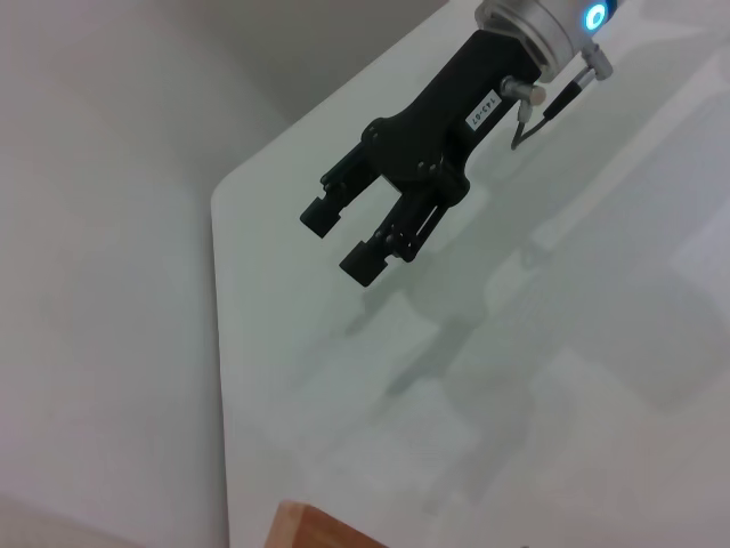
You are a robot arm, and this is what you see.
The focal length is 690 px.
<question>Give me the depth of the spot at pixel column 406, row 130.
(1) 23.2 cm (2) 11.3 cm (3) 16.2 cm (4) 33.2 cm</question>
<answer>4</answer>
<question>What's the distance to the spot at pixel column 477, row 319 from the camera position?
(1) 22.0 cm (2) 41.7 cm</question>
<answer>2</answer>
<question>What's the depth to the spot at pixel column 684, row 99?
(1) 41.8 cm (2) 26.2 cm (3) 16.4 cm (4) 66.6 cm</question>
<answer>1</answer>
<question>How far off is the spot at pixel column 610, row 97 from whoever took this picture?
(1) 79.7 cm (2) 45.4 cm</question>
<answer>2</answer>
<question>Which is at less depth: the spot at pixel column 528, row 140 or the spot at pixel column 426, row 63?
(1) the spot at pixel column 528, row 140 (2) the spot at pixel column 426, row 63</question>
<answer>1</answer>
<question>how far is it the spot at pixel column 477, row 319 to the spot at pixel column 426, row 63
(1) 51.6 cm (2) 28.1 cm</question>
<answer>2</answer>
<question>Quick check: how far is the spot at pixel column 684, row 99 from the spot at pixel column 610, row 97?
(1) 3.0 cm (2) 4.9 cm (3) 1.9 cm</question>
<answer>2</answer>
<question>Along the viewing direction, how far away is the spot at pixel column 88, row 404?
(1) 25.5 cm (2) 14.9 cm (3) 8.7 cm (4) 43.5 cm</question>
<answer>4</answer>
